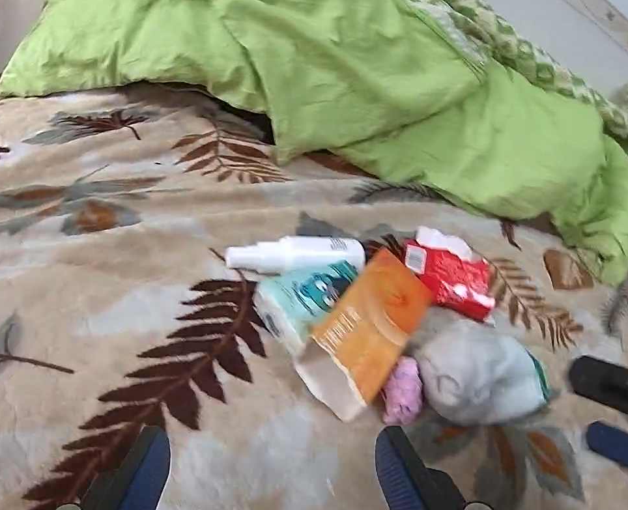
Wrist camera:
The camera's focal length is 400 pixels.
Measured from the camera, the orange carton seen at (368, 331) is 207 millimeters away.
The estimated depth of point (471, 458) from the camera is 203 millimeters.
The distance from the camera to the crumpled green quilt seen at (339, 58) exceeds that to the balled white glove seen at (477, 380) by 223 millimeters.
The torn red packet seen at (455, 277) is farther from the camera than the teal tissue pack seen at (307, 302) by 111 millimeters.
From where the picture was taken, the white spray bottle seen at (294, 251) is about 275 millimeters away.
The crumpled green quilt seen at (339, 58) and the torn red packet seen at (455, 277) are 273 millimeters apart.
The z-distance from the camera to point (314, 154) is 489 millimeters.
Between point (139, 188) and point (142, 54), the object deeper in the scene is point (142, 54).
